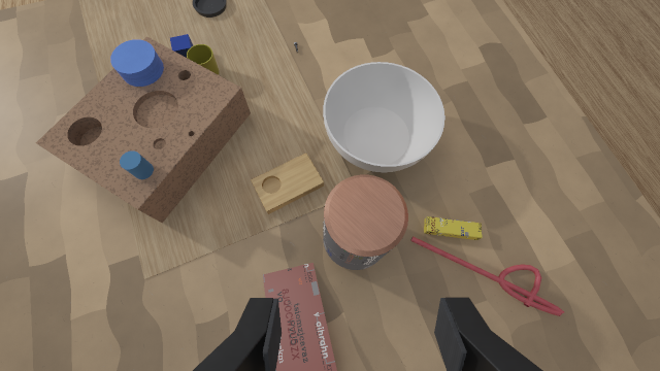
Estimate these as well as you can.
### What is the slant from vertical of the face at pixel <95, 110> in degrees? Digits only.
90

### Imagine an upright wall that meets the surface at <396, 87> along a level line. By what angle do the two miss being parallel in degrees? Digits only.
24

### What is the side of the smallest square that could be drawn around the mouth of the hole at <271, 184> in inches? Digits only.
1

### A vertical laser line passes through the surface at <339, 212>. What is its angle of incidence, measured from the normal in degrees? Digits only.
0

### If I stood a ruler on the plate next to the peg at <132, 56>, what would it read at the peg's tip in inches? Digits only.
1

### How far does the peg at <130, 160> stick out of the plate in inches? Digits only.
1

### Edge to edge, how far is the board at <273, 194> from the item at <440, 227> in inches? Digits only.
5

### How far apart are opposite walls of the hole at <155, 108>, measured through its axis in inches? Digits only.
2

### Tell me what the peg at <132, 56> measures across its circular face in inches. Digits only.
2

